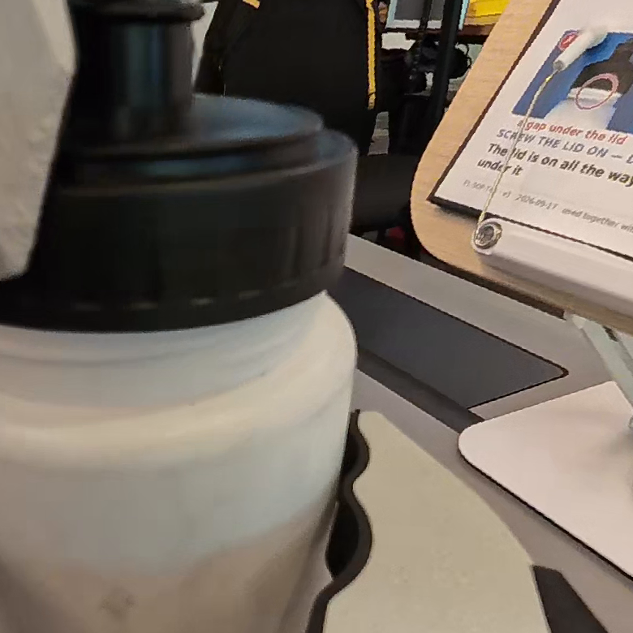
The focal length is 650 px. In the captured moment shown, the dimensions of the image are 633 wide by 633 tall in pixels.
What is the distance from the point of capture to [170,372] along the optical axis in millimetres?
79

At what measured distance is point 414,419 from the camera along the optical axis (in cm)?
43.5

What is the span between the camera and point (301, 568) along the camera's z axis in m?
0.106

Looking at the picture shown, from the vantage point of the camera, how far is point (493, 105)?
0.365 meters

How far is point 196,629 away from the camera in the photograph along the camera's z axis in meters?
0.094

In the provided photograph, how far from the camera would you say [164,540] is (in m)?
0.085

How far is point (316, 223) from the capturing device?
0.087 metres

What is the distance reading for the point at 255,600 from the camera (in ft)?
0.325
